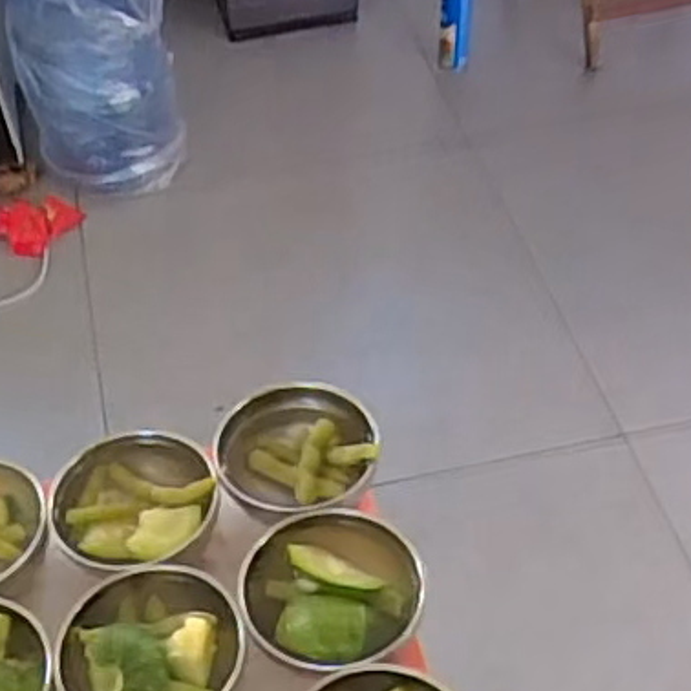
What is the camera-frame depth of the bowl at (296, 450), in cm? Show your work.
Edge pixels: (212, 450), (380, 450)
Real span across the view ~ 11.5 cm
Span in pixels = 380 - 212 = 168 px
Focal length ~ 1040 px
Depth = focal length * real span / span in pixels = 1040 * 11.5 / 168 = 71.2 cm
